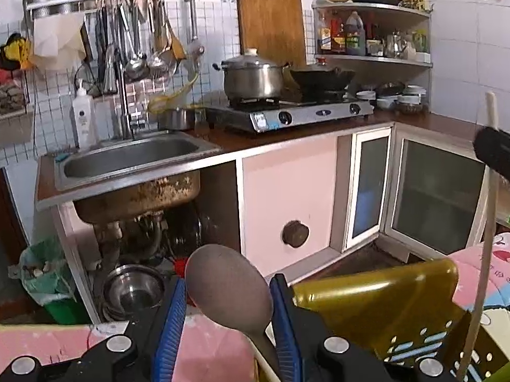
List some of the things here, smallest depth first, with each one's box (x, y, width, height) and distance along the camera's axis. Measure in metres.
green trash can: [19, 237, 71, 88], 1.000 m
metal sink: [55, 133, 165, 57], 1.022 m
gas stove: [205, 96, 169, 37], 1.089 m
metal bowl: [102, 264, 62, 55], 1.138 m
stainless steel pot: [213, 49, 74, 52], 1.152 m
white plastic bottle: [72, 79, 27, 72], 1.200 m
black frying pan: [289, 66, 66, 26], 1.328 m
stainless steel pot: [157, 108, 38, 23], 1.349 m

